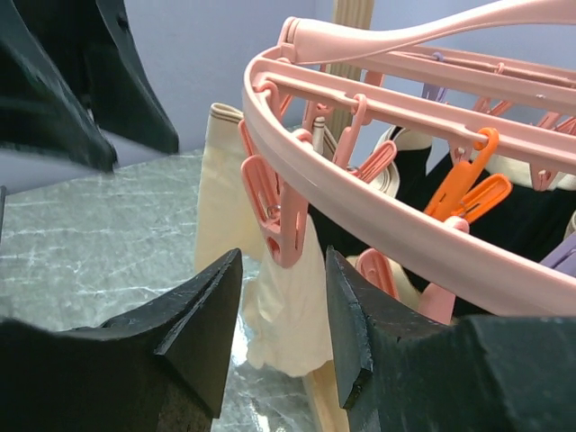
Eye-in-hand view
How far forward of the tool tip is the pink clip @ (283, 202), along the tool axis? I need it in m. Use a full sentence. The approach depth from the fingertips to the pink clip @ (283, 202) is about 0.028 meters.
